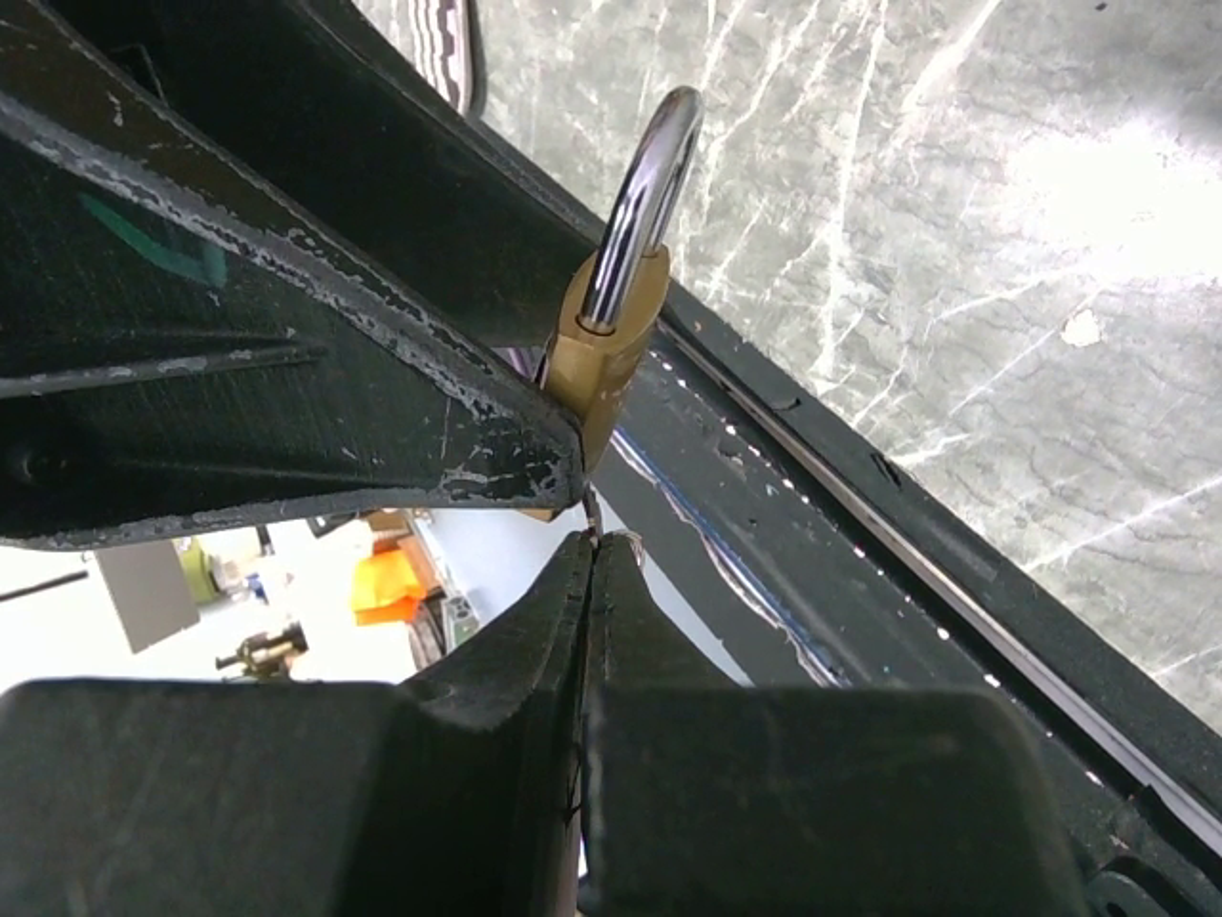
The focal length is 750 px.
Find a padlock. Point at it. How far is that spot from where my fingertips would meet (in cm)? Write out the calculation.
Where the fingertips would meet: at (598, 547), depth ≈ 14.9 cm
Padlock: at (617, 291), depth ≈ 8.9 cm
Forward = object depth − fingertip depth = 8.9 − 14.9 = -6.0 cm
Right of the fingertips ≈ 0.4 cm
Down from the fingertips ≈ -3.8 cm
Distance = √(forward² + right² + down²) = √((-6.0)² + 0.4² + (-3.8)²) = 7.1 cm
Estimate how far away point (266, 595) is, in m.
2.826
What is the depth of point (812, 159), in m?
0.252
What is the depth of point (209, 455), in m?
0.104
